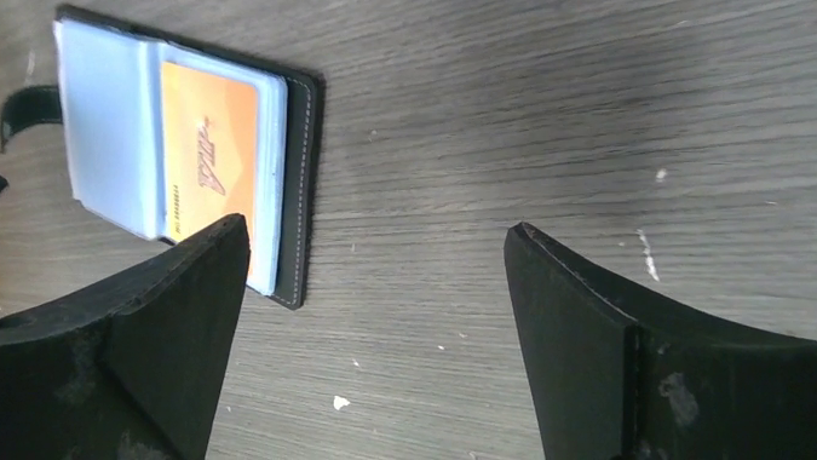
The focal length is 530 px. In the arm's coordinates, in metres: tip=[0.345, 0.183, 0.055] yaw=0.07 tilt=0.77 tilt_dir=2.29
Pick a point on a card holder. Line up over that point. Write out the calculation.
Card holder: pixel (114, 164)
Spot straight below the gripper: (437, 191)
Gap right in the image ≈ -0.166 m
Gap up in the image ≈ -0.010 m (measured parallel to the ground, though from here the point appears above the landing spot)
Image right, in the arm's axes = (cos(yaw), sin(yaw)) = (cos(0.07), sin(0.07)) = (0.998, 0.070)
Image up, in the arm's axes = (-sin(yaw), cos(yaw)) = (-0.070, 0.998)
Move = gap right × image right + gap up × image up = -0.166 × (0.998, 0.070) + (-0.010) × (-0.070, 0.998) = (-0.165, -0.022) m
Target = tip + move = (0.345, 0.183) + (-0.165, -0.022) = (0.180, 0.161) m
Distance to move = √((-0.165)² + (-0.022)²) = 0.166 m
Lined up before the move (within 0.02 m)? 0.166 ≥ 0.02, so no
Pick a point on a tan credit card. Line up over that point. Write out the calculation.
Tan credit card: pixel (211, 103)
Spot straight below the gripper: (437, 191)
Gap right in the image ≈ -0.095 m
Gap up in the image ≈ 0.025 m
Image right, in the arm's axes = (cos(yaw), sin(yaw)) = (cos(0.07), sin(0.07)) = (0.998, 0.070)
Image up, in the arm's axes = (-sin(yaw), cos(yaw)) = (-0.070, 0.998)
Move = gap right × image right + gap up × image up = -0.095 × (0.998, 0.070) + 0.025 × (-0.070, 0.998) = (-0.097, 0.018) m
Target = tip + move = (0.345, 0.183) + (-0.097, 0.018) = (0.248, 0.201) m
Distance to move = √((-0.097)² + 0.018²) = 0.099 m
Lined up before the move (within 0.02 m)? 0.099 ≥ 0.02, so no
